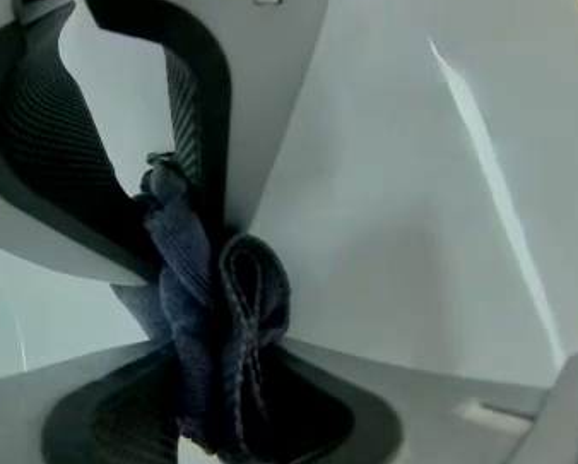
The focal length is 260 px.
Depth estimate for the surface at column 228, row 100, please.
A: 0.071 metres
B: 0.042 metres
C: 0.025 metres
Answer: A
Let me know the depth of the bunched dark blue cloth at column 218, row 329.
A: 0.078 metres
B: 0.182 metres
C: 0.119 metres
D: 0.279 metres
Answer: A
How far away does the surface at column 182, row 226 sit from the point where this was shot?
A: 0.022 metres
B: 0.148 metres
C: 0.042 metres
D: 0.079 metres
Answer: D
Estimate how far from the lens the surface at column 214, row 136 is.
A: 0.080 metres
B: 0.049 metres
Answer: A
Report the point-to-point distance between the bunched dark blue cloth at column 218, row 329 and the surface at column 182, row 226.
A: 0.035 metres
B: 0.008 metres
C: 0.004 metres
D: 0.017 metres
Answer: A
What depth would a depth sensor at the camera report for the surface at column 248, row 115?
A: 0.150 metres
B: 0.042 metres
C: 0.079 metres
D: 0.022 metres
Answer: C
